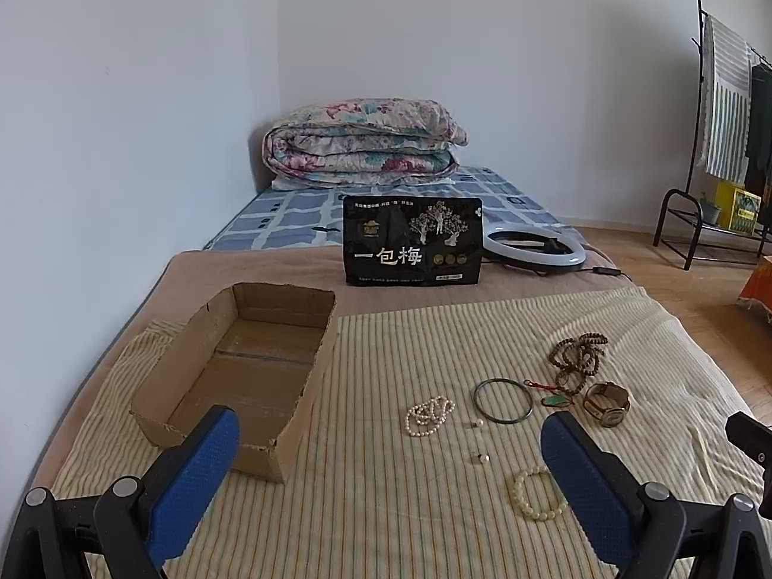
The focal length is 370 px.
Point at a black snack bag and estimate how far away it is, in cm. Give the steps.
Position in the image: (399, 239)
Edge pixels: (343, 240), (482, 240)
Size in pixels = 482 - 343 = 139 px
True size ~ 23.4 cm
Distance = focal length * true size / size in pixels = 370 * 23.4 / 139 = 62.3 cm
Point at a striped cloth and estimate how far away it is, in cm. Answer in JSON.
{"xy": [399, 536], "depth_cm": 26.3}
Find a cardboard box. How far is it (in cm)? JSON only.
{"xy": [254, 352], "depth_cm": 45.3}
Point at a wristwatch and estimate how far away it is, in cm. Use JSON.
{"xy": [610, 416], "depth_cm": 34.5}
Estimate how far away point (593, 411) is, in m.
0.361
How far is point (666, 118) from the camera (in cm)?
151.4
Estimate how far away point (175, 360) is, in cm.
37.4
